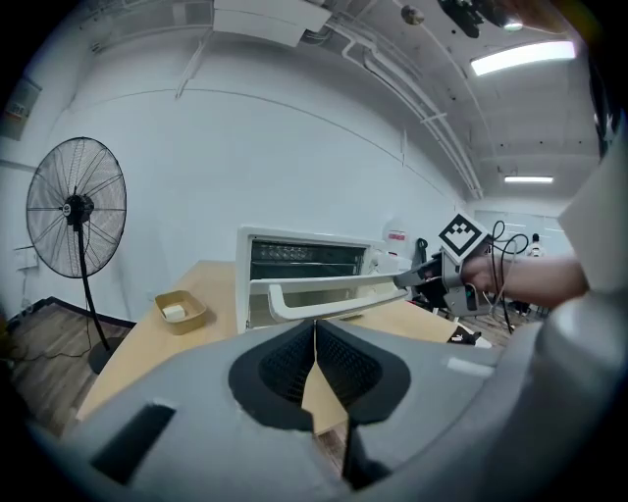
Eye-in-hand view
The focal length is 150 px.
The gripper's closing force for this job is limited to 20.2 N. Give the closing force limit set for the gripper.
The closing force limit is 20.2 N.
Camera-to-spot at pixel (282, 144) range? I need it in millimetres.
1075
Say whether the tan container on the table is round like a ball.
No, it isn't ball-shaped; it is an open, roughly rectangular container.
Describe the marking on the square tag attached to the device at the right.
black-and-white blocky pattern
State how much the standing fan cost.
I can't tell what the fan cost from a photo.
Which is nearest the camera out of the spot at pixel (320, 129) and the oven at pixel (308, 260)?
oven at pixel (308, 260)
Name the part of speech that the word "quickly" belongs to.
The word "quickly" is an adverb.
